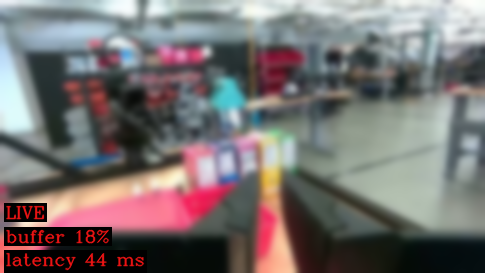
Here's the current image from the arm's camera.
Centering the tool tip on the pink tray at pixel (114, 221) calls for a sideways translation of 227 millimeters left.
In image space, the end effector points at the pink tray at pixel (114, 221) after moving down.
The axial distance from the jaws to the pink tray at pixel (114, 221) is 235 millimeters.
